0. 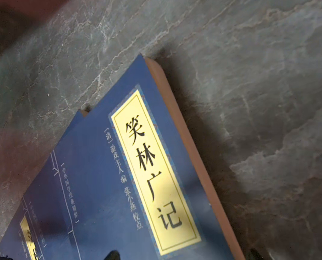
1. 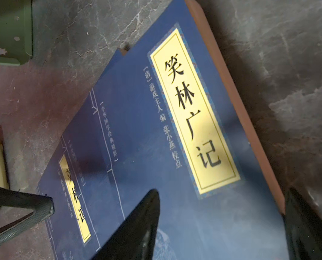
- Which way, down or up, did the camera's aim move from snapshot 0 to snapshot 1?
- down
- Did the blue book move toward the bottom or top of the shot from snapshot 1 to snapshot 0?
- bottom
